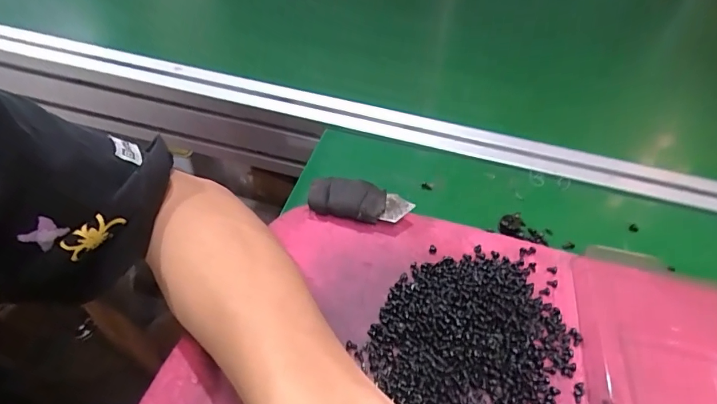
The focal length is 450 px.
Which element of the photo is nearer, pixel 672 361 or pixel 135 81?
pixel 672 361

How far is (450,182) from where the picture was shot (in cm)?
38.4

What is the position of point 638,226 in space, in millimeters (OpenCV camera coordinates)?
(216, 19, 343)

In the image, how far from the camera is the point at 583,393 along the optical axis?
0.250 m

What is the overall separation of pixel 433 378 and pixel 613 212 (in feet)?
0.678

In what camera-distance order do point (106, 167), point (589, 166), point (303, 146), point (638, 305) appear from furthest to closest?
point (303, 146), point (589, 166), point (638, 305), point (106, 167)

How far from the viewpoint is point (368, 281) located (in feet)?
0.949

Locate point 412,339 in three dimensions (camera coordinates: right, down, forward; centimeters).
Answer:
(3.1, 8.0, 25.8)

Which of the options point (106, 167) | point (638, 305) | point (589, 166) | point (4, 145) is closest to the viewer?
point (4, 145)

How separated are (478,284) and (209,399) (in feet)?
0.549

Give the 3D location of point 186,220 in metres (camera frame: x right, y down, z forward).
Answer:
(-0.102, 0.011, 0.263)

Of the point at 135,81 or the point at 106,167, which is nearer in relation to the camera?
the point at 106,167

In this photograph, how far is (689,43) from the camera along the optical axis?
870mm

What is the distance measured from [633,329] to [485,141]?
0.196 m

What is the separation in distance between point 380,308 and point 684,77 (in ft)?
3.245

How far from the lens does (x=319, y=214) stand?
12.72 inches

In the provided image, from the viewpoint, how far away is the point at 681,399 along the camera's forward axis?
25.1 centimetres

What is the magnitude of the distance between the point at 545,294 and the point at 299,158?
0.269 metres

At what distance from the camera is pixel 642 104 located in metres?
0.969

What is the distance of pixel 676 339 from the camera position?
0.273 meters

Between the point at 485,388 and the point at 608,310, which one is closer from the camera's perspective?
the point at 485,388

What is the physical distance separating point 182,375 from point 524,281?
214 mm

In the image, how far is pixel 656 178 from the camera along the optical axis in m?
0.391
